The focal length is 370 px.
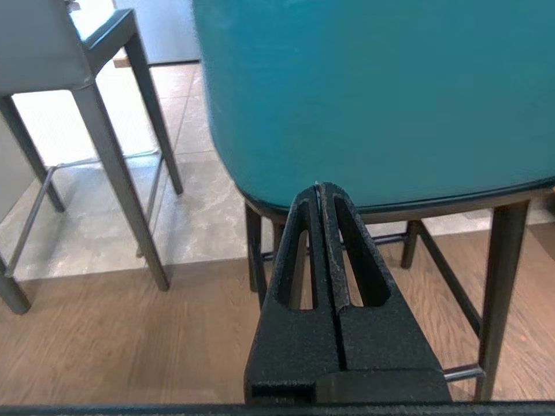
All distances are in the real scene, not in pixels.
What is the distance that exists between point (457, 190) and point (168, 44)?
2346 millimetres

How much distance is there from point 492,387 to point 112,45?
993mm

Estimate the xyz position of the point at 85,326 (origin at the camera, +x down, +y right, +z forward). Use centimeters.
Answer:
(28.6, -46.3, 91.4)

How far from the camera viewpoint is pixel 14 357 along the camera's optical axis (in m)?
0.86

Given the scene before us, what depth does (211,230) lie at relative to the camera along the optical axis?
115.3cm

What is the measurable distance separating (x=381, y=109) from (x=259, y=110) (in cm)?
8.3

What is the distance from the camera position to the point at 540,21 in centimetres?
21.6

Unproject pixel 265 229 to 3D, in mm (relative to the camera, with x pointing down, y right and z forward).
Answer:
(64, -34, 1153)

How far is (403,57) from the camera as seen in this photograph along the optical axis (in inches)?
8.80

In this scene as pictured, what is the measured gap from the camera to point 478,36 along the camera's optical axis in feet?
0.71

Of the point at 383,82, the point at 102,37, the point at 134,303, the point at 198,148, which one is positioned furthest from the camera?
the point at 198,148

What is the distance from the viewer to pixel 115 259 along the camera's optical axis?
107.6 centimetres

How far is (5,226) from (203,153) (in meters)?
0.70

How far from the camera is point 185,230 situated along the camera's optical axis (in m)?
1.16

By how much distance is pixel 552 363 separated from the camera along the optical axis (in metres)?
0.76

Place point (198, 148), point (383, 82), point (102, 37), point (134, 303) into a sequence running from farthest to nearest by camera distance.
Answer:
point (198, 148) > point (134, 303) > point (102, 37) > point (383, 82)

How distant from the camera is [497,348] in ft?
1.94

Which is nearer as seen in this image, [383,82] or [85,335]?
[383,82]

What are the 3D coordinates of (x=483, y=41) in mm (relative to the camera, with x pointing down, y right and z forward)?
(-102, 126, 221)

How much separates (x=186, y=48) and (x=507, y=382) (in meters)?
2.31

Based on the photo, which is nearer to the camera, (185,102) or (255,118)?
(255,118)

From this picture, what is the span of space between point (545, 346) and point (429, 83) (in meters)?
0.83

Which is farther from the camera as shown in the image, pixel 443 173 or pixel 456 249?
pixel 456 249
